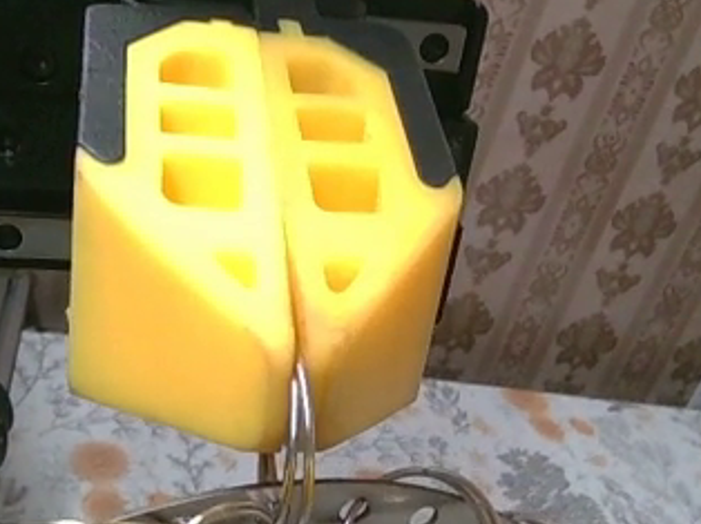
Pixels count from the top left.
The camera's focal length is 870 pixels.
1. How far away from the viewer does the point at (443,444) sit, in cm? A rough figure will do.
approximately 72 cm
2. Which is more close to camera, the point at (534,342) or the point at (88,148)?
the point at (88,148)
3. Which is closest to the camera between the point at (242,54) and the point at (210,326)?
the point at (210,326)
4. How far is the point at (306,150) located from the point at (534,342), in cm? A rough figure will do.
approximately 81 cm
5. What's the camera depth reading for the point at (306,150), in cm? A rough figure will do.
approximately 11 cm
